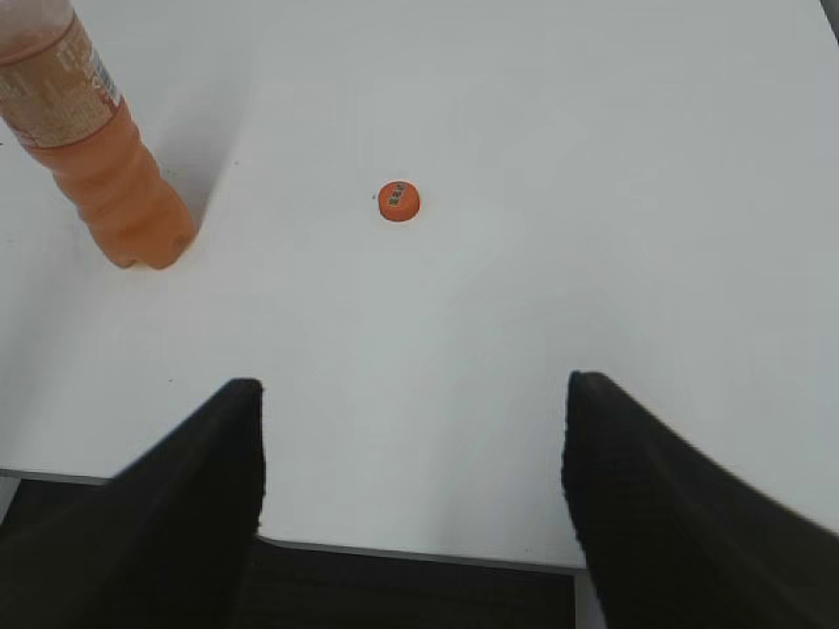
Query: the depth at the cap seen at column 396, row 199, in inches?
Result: 17.5
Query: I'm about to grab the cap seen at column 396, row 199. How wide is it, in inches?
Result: 1.1
